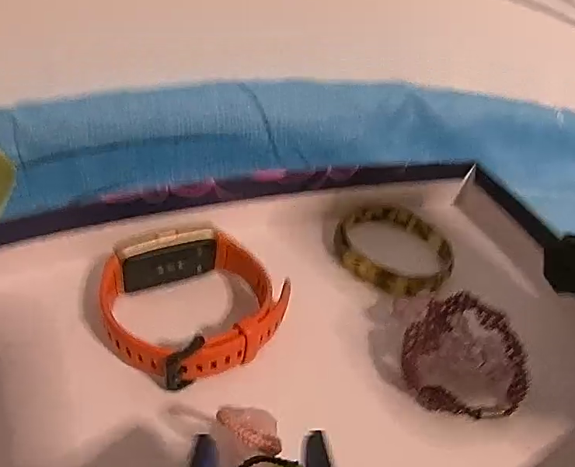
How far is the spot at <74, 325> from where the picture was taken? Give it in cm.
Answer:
approx. 17.0 centimeters
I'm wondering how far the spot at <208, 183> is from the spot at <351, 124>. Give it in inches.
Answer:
approx. 5.2 inches
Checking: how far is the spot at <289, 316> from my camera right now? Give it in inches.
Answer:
approx. 7.6 inches
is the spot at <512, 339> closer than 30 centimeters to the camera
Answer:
yes
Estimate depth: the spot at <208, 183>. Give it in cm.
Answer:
approx. 21.3 centimeters
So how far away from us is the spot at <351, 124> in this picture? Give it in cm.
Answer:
approx. 30.9 centimeters
